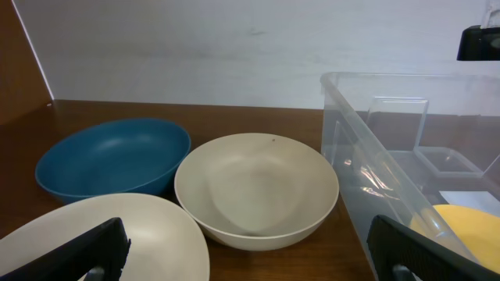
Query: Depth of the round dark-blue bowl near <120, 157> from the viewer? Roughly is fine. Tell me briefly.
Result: It's 17 inches away.
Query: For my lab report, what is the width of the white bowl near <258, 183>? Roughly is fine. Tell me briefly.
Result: Close to 7 inches.
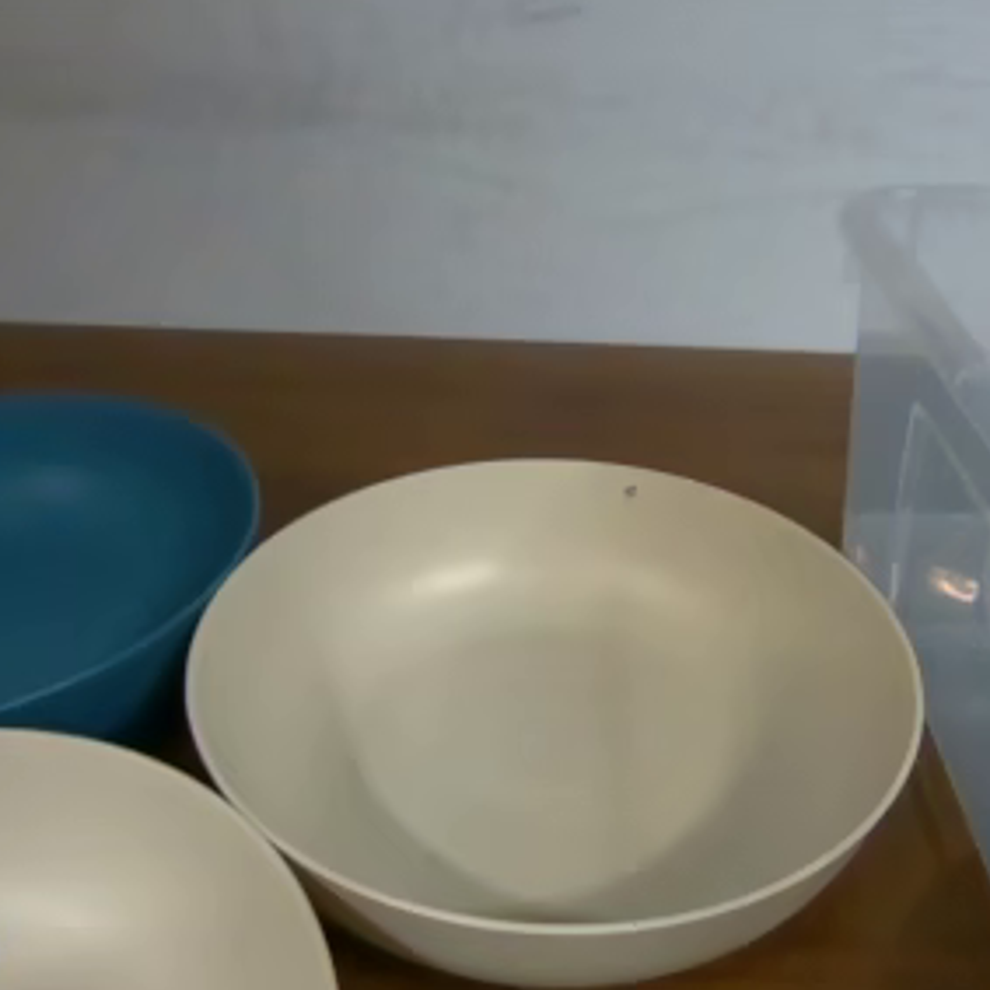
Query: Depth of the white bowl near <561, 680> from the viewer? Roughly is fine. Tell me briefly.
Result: It's 15 inches away.
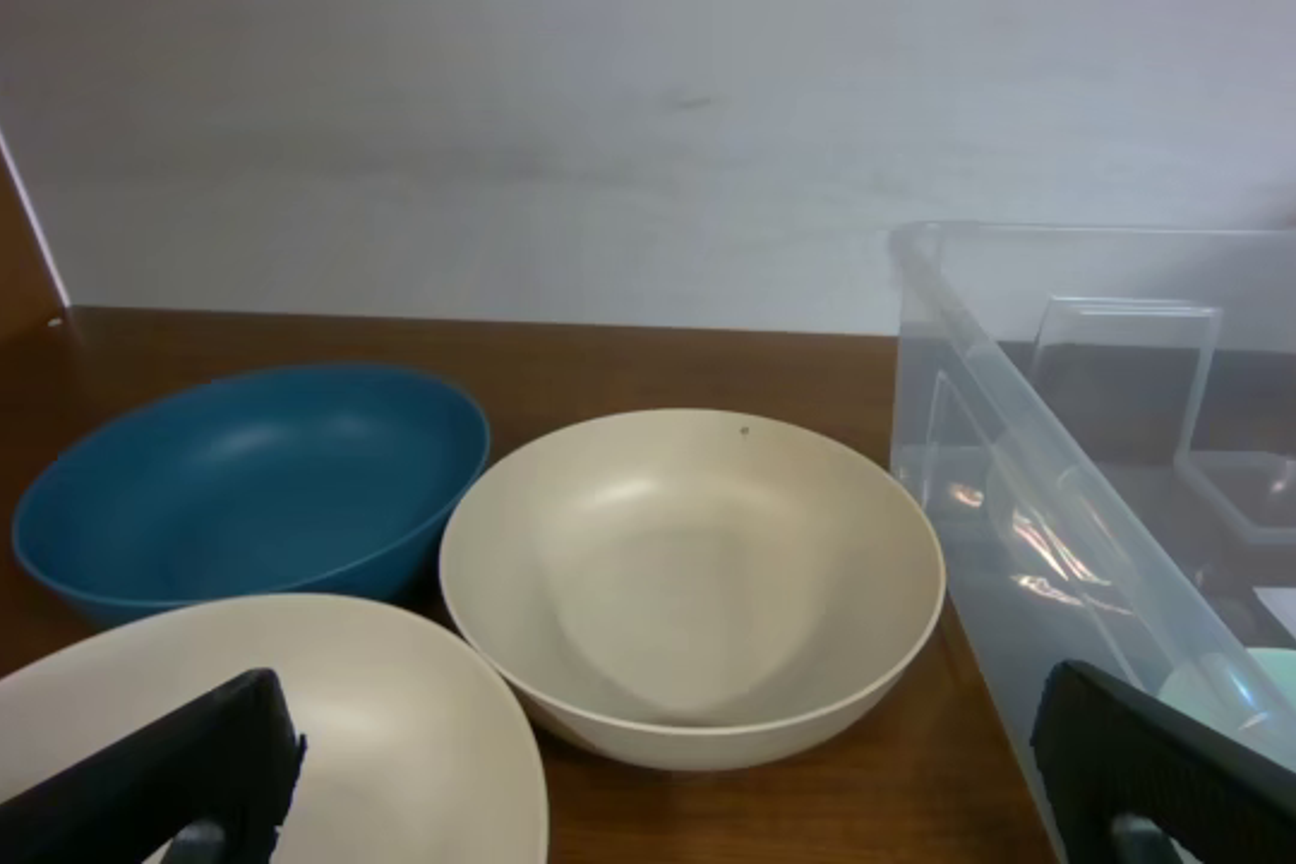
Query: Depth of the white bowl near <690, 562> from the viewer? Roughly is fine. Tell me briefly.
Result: It's 15 inches away.
